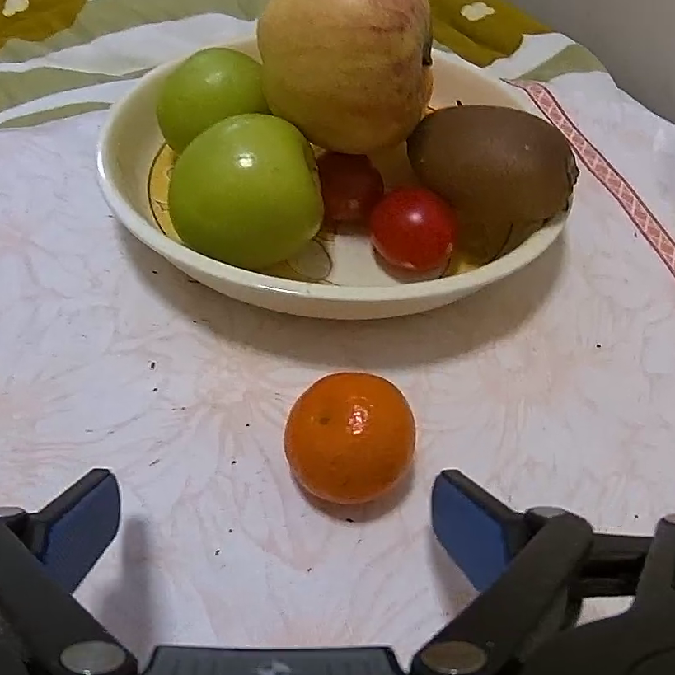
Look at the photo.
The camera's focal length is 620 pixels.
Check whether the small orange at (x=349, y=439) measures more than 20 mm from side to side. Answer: Yes
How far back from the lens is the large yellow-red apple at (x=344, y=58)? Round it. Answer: ~18 cm
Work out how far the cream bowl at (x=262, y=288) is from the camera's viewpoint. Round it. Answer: ~19 cm
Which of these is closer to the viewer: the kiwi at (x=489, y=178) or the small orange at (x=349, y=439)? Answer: The small orange
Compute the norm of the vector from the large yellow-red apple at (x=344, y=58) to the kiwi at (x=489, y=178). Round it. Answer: ~6 cm
